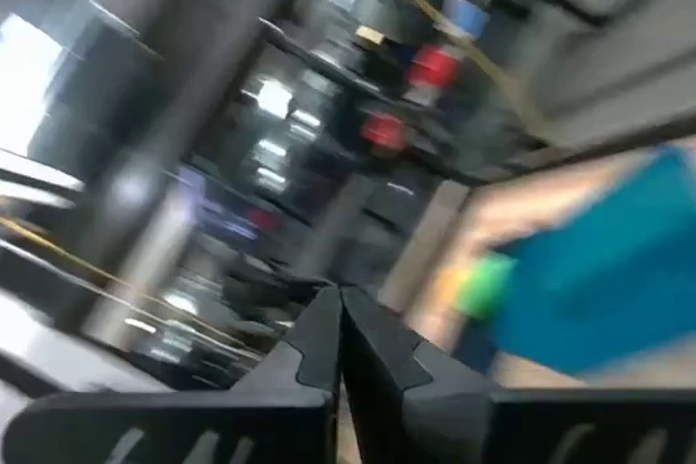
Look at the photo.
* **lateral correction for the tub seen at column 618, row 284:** Right
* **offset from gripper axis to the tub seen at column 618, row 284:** 27 centimeters right, 12 centimeters down
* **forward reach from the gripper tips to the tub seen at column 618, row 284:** 24 centimeters
